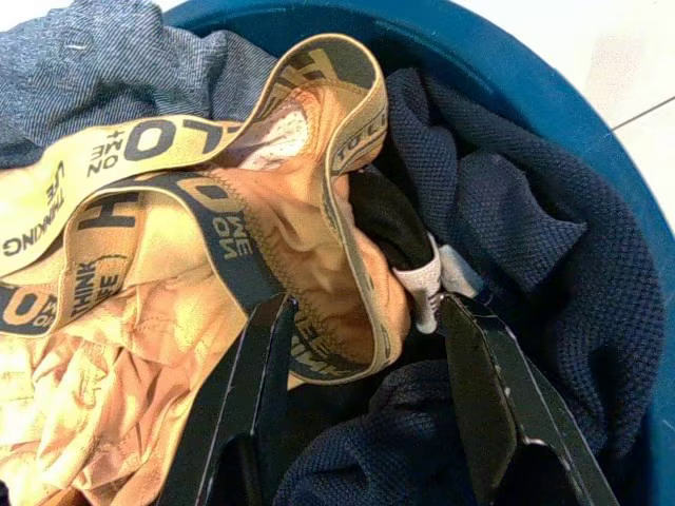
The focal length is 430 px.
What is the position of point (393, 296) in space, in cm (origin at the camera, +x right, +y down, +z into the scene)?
(1.7, 1.4, 13.2)

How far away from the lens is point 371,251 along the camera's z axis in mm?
134

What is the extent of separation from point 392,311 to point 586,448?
7.0 cm

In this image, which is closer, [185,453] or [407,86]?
[185,453]

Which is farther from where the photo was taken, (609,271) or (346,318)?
(346,318)

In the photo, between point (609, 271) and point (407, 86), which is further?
point (407, 86)

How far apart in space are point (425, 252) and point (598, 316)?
2.01 inches

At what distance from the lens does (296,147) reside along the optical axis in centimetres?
15.0

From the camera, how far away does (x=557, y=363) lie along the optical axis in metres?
0.095

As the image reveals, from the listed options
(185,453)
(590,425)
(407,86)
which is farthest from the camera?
(407,86)

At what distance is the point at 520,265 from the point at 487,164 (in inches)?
1.11

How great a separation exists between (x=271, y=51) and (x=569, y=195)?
120mm

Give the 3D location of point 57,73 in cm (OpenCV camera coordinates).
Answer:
(-9.2, -5.8, 13.9)

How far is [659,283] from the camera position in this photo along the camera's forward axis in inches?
3.35

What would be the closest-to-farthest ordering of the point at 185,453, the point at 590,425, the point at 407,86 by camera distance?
the point at 185,453
the point at 590,425
the point at 407,86

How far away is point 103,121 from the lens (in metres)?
0.153

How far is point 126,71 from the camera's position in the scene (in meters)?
0.137

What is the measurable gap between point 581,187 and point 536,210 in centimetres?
1.0

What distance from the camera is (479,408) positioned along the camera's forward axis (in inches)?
3.12

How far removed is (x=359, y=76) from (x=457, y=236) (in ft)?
0.185

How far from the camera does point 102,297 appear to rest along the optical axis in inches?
6.35

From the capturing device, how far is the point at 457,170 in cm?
12.0

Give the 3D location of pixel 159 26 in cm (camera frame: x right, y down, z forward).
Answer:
(-5.7, -7.2, 13.6)
